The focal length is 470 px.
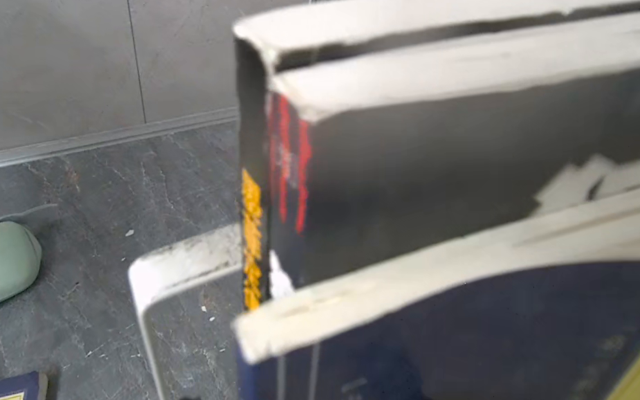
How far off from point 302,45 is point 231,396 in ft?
1.408

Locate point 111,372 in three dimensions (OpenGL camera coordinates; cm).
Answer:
(-19.4, -14.8, -44.1)

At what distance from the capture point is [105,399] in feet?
1.398

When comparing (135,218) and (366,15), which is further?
(135,218)

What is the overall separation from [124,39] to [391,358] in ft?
2.115

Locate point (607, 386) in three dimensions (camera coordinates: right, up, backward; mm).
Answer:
(62, -37, -108)

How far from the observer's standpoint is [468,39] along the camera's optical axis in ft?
0.252

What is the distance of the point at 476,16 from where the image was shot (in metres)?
0.080

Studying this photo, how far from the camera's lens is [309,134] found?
0.197 ft

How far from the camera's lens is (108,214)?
550 millimetres

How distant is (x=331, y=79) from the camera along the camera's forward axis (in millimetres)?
64

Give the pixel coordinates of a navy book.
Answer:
[474,354]

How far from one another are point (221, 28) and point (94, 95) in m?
0.204

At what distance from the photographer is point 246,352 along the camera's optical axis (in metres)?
0.068

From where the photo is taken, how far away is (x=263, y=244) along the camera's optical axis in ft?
0.280

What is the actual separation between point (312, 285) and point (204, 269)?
42 millimetres

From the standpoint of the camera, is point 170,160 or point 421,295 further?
point 170,160

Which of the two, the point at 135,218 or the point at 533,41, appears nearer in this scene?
the point at 533,41
